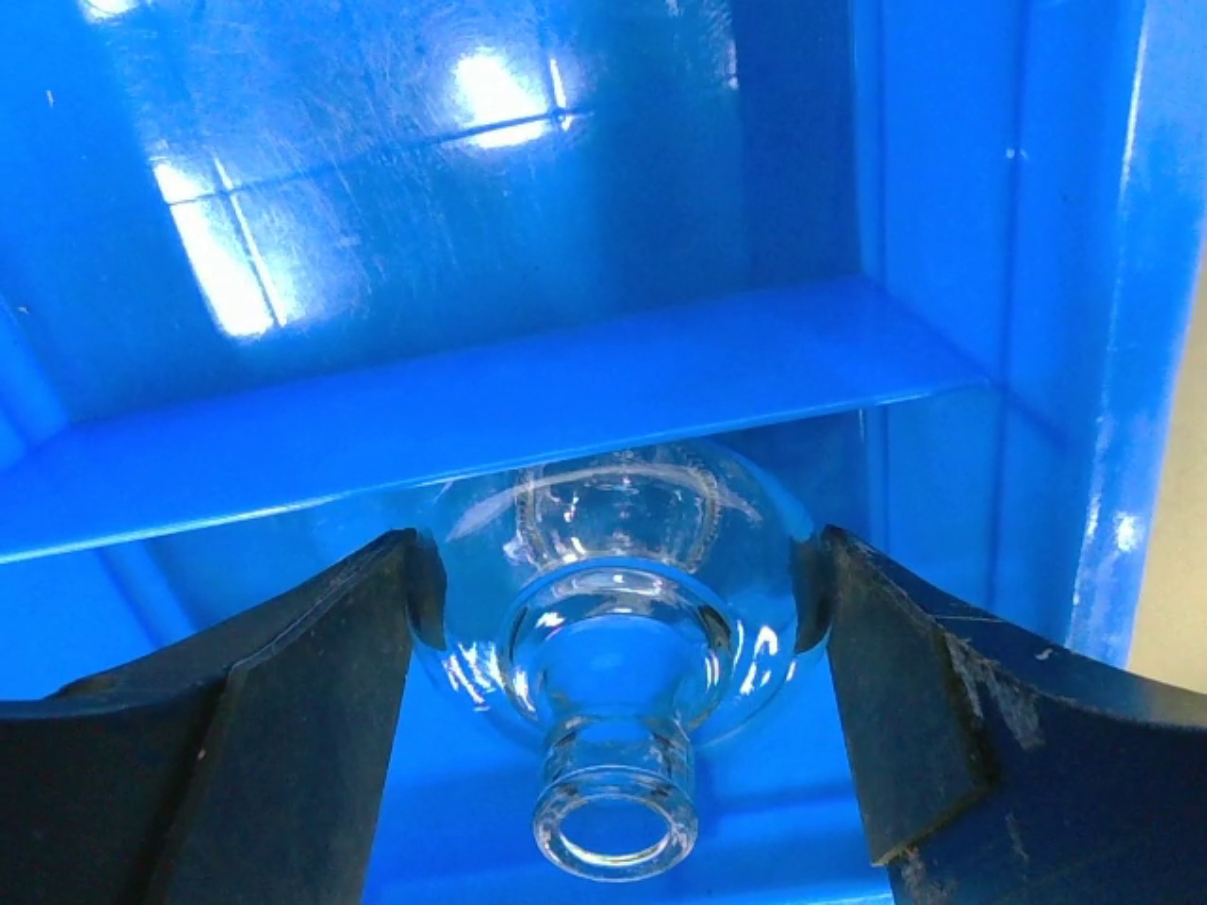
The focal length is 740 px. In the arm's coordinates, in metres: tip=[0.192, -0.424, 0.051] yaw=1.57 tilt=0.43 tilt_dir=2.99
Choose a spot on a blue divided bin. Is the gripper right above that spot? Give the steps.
Blue divided bin: at (342, 255)
Spot straight below the gripper: (617, 548)
Error right in the image ~ -0.055 m
Error up in the image ~ 0.054 m
Image right, in the arm's axes = (cos(yaw), sin(yaw)) = (cos(1.57), sin(1.57)) = (0.001, 1.000)
Image up, in the arm's axes = (-sin(yaw), cos(yaw)) = (-1.000, 0.001)
Move = error right * image right + error up * image up = -0.055 * (0.001, 1.000) + 0.054 * (-1.000, 0.001) = (-0.054, -0.055) m
Target = tip + move = (0.192, -0.424) + (-0.054, -0.055) = (0.138, -0.479) m
Length of the move = sqrt((-0.054)**2 + (-0.055)**2) = 0.077 m
Lined up (within 0.02 m)? 0.077 >= 0.02, so no
